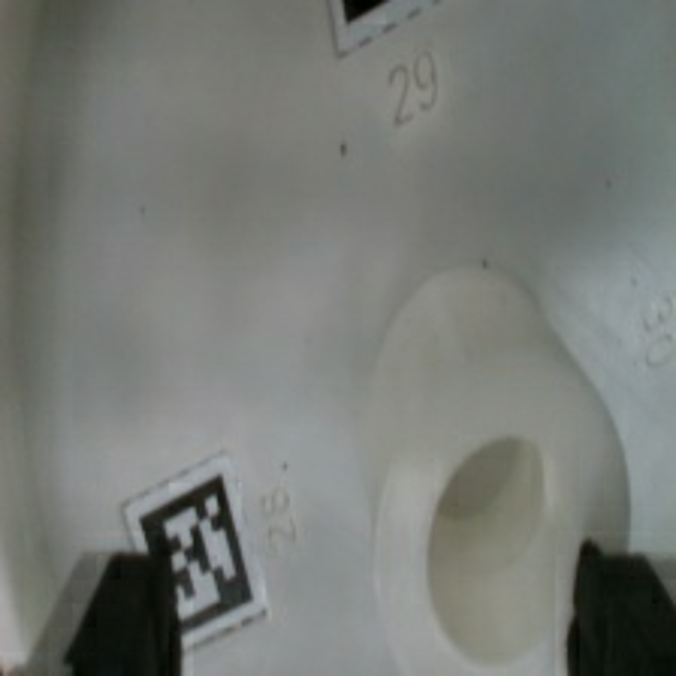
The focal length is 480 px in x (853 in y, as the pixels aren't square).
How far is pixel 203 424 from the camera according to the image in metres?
0.106

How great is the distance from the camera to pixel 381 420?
9.9cm

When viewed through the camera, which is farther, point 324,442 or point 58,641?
point 324,442

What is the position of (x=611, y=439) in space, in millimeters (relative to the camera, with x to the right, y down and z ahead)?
(46, 10, 82)

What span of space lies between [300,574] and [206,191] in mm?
54

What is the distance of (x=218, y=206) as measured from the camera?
0.098 metres

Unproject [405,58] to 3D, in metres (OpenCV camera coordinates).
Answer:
(0.012, -0.030, 0.094)

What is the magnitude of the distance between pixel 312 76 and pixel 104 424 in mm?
63

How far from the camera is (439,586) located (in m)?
0.092

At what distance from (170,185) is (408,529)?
0.060 meters

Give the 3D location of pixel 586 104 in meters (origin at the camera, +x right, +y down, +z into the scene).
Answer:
(0.049, -0.026, 0.096)

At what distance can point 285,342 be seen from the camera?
0.339 ft

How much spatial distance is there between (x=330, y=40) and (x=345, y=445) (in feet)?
0.160

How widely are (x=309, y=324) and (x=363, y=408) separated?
0.016 metres

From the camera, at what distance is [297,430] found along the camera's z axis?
0.107 m

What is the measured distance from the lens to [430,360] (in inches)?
3.47

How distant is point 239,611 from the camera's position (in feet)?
0.377

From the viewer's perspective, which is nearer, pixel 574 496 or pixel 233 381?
pixel 574 496

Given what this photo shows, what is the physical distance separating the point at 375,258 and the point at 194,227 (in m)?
0.038

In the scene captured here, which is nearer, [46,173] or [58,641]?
[58,641]

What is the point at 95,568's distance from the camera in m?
0.076
